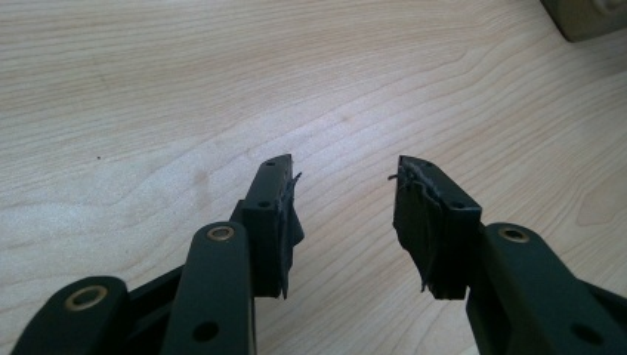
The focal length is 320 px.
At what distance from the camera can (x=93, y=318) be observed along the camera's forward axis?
5.1 cm

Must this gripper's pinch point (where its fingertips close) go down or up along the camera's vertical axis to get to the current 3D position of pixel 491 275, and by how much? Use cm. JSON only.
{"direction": "down", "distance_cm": 1.8}

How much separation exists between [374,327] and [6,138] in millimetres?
161

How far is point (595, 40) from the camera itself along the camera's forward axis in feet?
0.90

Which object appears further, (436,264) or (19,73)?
(19,73)

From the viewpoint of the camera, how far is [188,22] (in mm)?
152

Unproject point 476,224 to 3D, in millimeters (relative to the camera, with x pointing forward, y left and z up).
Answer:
(74, -38, -11)

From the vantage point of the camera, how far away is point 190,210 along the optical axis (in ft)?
0.42

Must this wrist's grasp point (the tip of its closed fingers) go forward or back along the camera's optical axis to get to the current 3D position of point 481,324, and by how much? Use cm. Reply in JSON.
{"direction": "back", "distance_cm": 4.2}

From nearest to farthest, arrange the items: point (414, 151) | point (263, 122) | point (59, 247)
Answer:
point (59, 247), point (263, 122), point (414, 151)

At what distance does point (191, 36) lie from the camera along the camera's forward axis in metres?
0.15

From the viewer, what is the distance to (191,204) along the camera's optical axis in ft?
0.42

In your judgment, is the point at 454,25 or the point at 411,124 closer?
the point at 411,124

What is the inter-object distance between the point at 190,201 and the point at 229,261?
74mm

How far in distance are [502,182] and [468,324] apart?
3.35 inches

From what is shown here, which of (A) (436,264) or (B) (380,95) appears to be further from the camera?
(B) (380,95)

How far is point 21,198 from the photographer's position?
11.2 centimetres

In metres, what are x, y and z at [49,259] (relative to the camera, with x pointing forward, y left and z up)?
(0.110, 0.091, -0.028)

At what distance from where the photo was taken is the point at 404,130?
0.577 ft

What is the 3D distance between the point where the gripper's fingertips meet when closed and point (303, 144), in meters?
0.05

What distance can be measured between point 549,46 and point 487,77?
0.09 m

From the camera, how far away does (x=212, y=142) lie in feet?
0.46

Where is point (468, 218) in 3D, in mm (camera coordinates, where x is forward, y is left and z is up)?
(73, -35, -9)

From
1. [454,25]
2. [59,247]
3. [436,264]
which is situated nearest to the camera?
[436,264]

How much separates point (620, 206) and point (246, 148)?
255mm

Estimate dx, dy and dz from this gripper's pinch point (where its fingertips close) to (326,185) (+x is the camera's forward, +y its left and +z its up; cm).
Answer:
(3.9, 0.4, -0.2)
